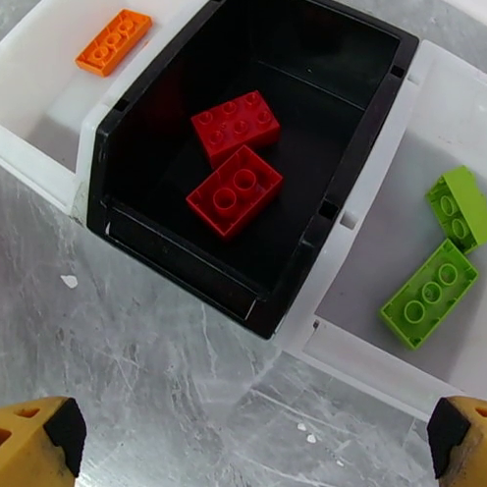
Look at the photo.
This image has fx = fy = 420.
Prompt: Toward which side of the photo does the black rectangular plastic tray at (325, 63) have to be moved to sit in line with the gripper?
Response: left

Prompt: From the camera's view, compared with the black rectangular plastic tray at (325, 63), is the red studded plastic brick at (233, 195) right or left?
Response: left

Prompt: Moving the red studded plastic brick at (233, 195) toward the black rectangular plastic tray at (325, 63): up or down, as seen in the picture?
Response: up

Prompt: If the gripper were moved 8 cm forward, would its fingertips pass beyond the red studded plastic brick at (233, 195)?
Response: no

